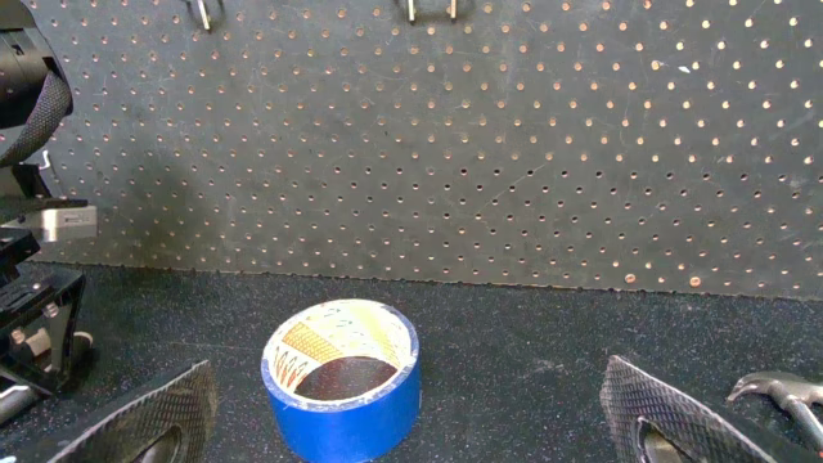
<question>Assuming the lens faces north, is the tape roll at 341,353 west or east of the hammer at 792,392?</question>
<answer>west</answer>
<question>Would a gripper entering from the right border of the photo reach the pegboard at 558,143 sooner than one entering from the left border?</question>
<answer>yes</answer>
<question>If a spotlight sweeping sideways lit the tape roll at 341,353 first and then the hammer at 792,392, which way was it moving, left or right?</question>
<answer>right</answer>
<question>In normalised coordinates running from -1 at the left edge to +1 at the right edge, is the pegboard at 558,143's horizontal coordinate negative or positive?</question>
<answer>positive</answer>
